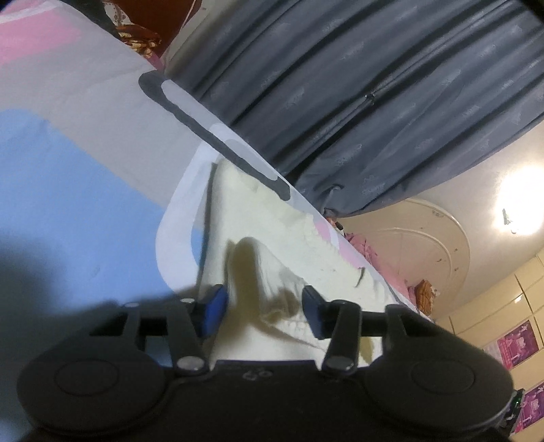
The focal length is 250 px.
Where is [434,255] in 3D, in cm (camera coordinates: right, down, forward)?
(127.2, 17.5, 161.5)

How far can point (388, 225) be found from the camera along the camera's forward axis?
4.823 ft

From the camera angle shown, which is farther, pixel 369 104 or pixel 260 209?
pixel 369 104

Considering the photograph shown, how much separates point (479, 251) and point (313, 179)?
5.642 feet

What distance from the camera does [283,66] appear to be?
89.9 cm

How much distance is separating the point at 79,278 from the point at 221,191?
0.495 ft

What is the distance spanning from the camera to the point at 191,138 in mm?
259

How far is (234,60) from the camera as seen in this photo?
0.87m

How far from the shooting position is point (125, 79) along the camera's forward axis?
0.21 m

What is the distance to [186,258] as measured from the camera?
179 mm

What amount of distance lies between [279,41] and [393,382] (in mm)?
1121

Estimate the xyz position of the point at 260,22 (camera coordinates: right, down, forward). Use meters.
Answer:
(-0.027, -0.856, 0.772)

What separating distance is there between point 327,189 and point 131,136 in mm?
1122

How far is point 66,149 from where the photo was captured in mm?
132

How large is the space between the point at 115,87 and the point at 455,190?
1.75m

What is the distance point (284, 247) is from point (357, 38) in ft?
3.47

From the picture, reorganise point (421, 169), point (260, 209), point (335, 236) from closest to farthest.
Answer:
point (260, 209)
point (335, 236)
point (421, 169)

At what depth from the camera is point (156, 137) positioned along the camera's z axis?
21.6 cm

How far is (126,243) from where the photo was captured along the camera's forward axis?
148mm

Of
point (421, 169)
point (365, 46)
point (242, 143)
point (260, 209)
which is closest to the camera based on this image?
point (260, 209)

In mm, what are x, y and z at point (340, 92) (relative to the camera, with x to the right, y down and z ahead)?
(339, -642, 997)

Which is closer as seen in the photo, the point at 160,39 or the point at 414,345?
the point at 414,345
